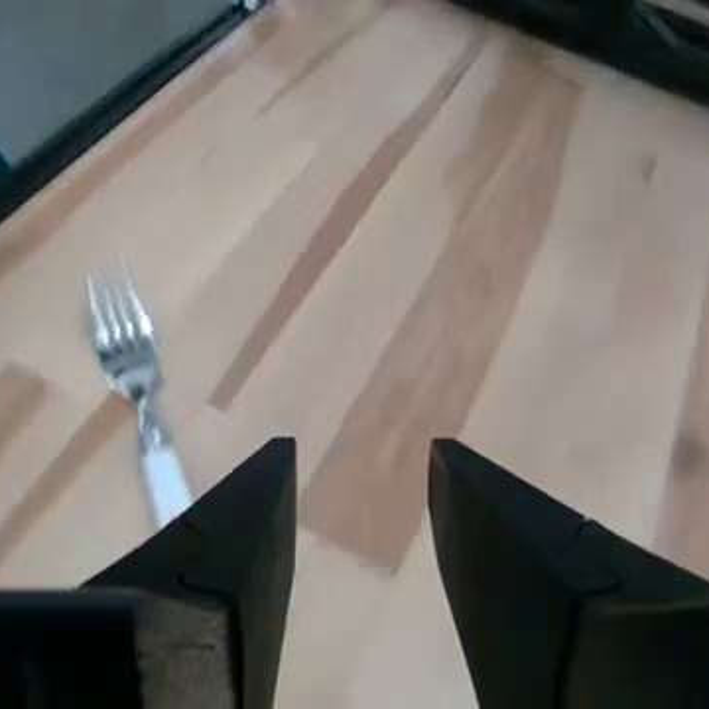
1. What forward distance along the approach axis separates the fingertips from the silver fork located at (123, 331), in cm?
That'd be 16.4cm.
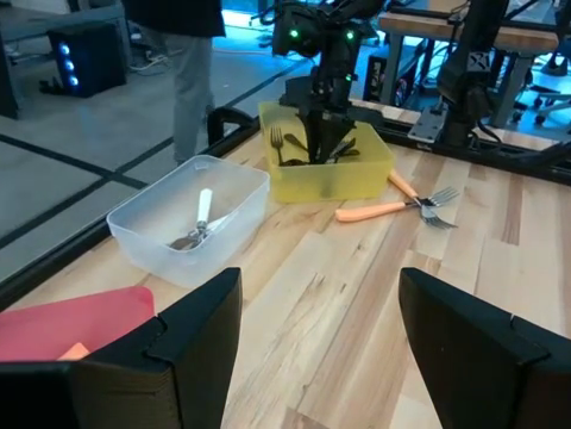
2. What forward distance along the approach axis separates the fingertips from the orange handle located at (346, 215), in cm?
That'd be 41.8cm.
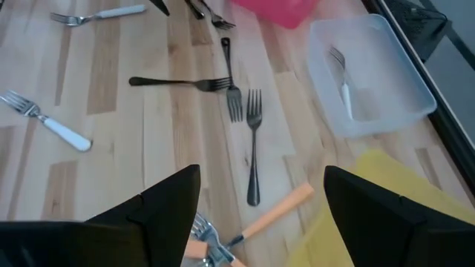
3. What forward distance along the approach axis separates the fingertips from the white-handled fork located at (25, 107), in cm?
That'd be 27.1cm.
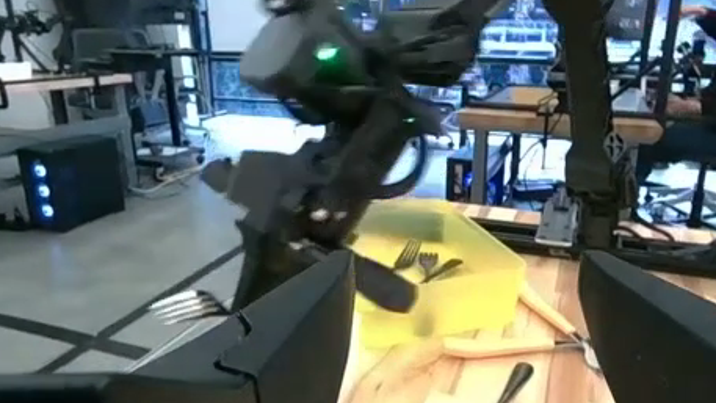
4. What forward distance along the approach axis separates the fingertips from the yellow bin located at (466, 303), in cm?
That'd be 35.3cm.
